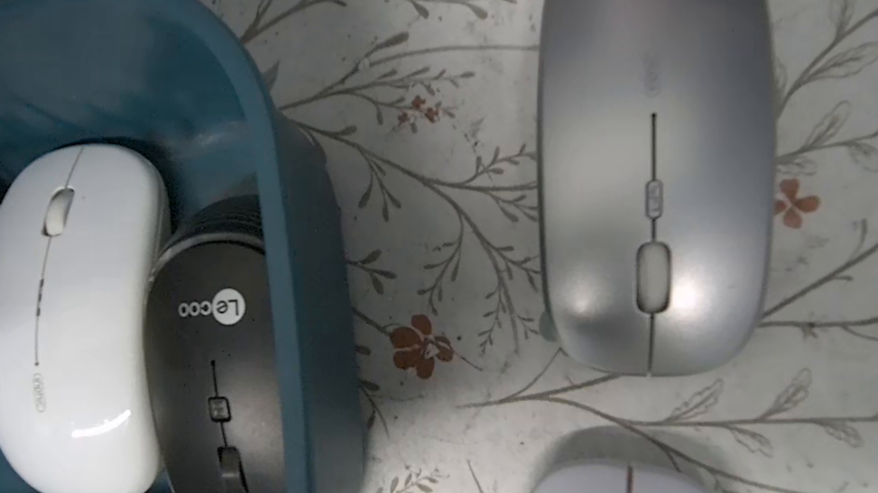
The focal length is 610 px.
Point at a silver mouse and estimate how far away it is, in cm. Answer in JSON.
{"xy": [656, 47], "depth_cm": 14.8}
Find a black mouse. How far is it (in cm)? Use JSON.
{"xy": [210, 317], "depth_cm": 16.6}
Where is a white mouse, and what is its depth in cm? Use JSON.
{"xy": [84, 220], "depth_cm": 18.4}
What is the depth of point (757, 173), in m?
0.144
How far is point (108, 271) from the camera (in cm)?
17.9
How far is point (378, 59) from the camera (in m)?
0.191
